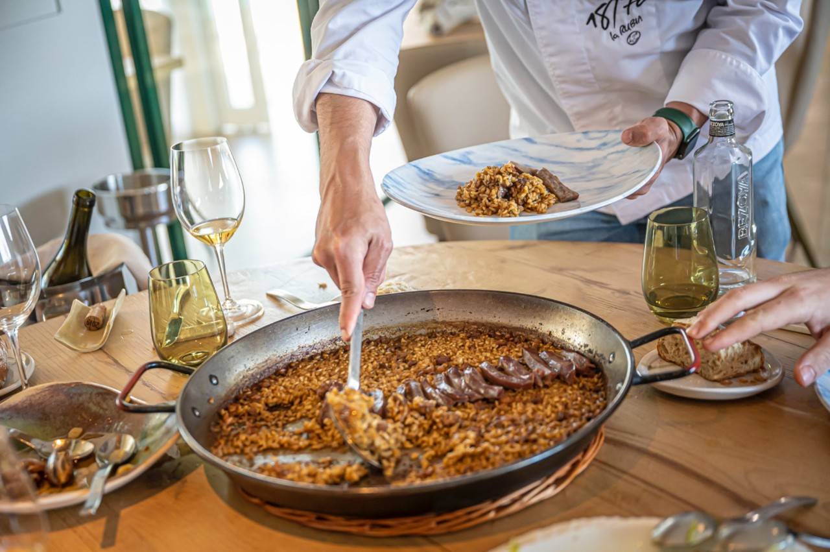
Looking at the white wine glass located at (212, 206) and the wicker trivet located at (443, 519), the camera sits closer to the wicker trivet.
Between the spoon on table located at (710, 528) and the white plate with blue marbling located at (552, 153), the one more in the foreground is the spoon on table.
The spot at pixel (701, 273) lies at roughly 1255 mm from the camera.
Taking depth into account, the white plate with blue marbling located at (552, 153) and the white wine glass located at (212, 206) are 426 mm apart.
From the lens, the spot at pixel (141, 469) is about 1044 mm away.
